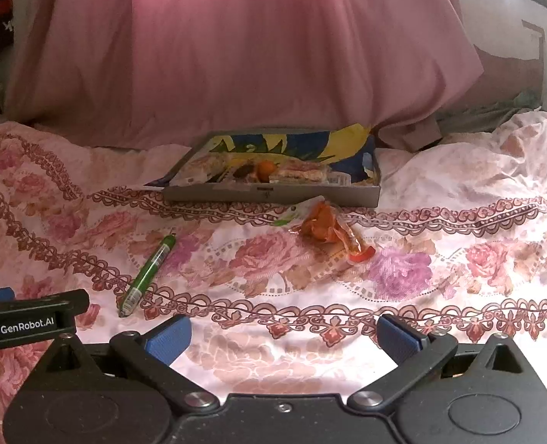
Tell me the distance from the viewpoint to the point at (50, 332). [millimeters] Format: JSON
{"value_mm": 130}
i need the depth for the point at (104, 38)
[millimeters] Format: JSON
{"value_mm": 648}
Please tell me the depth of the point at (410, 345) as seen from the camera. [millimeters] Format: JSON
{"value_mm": 89}
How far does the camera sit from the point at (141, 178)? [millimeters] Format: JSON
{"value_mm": 525}
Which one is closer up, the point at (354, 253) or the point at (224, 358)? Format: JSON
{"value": "point at (224, 358)"}
